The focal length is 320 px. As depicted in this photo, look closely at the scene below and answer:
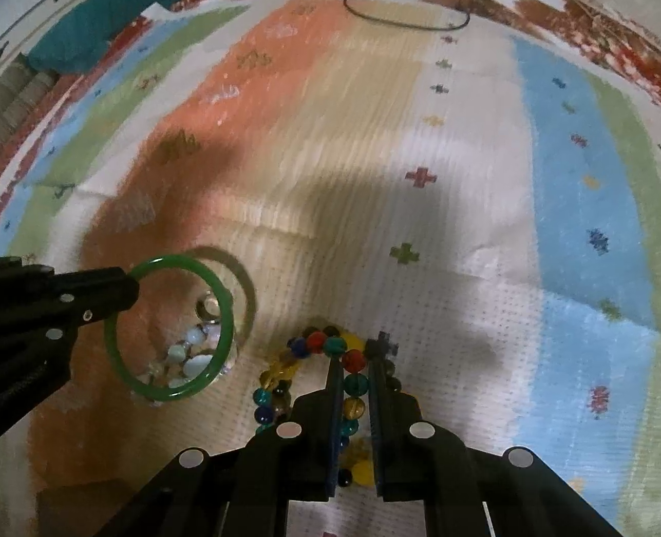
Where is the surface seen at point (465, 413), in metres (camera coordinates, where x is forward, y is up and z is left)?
(0.134, -0.071, -0.066)

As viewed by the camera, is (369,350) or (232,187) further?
(232,187)

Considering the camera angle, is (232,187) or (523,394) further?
(232,187)

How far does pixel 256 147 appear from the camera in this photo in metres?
0.22

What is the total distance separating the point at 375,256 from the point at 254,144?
0.13 metres

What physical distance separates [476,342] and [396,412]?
85 millimetres

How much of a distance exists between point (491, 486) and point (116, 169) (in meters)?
0.32

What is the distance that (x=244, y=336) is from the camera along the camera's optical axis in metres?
0.16

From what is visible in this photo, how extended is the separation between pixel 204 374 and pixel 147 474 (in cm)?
8.7

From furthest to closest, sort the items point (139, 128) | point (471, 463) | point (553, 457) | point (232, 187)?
point (139, 128)
point (232, 187)
point (553, 457)
point (471, 463)

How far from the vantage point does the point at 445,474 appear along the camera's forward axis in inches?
2.21

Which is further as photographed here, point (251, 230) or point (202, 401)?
point (251, 230)

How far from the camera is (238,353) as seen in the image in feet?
0.52

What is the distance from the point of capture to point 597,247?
0.17 meters

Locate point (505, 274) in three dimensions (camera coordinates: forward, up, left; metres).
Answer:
(0.161, -0.002, -0.099)

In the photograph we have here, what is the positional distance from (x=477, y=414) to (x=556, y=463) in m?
0.06

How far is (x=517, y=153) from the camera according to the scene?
0.659 feet

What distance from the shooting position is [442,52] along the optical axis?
26.4cm

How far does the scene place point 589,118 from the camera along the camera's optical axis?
22.6 centimetres

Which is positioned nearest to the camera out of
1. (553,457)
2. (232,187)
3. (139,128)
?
(553,457)

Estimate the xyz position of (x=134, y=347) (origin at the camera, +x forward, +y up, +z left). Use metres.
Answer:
(0.162, -0.045, 0.121)

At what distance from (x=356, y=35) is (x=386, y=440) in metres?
0.37

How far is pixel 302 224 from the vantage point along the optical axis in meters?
0.19
